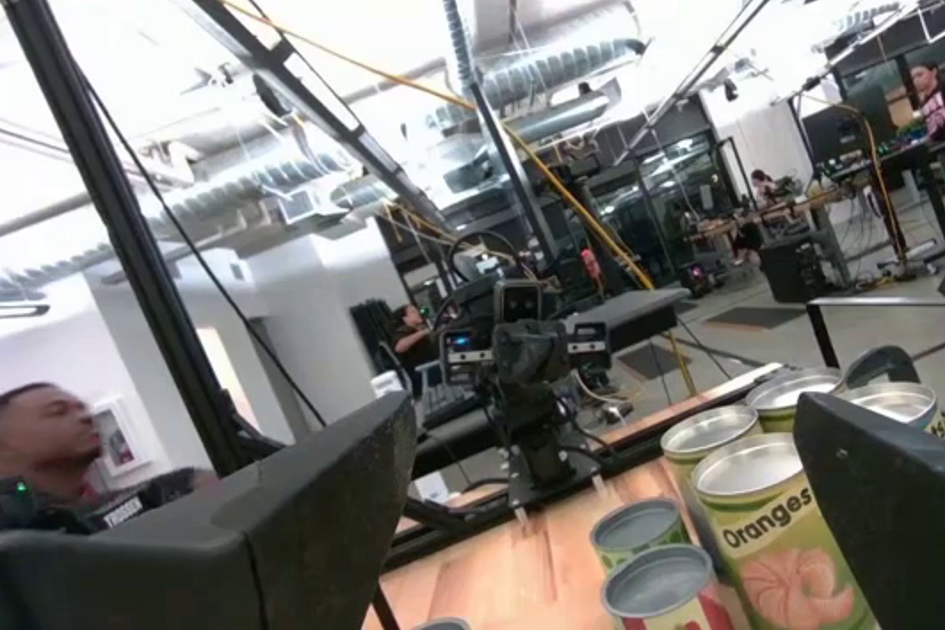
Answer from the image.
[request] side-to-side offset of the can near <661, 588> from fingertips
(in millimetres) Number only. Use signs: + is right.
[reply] 45
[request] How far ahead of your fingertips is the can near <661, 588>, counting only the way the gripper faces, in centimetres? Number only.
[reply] 14.7
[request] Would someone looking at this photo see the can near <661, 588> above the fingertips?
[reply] no
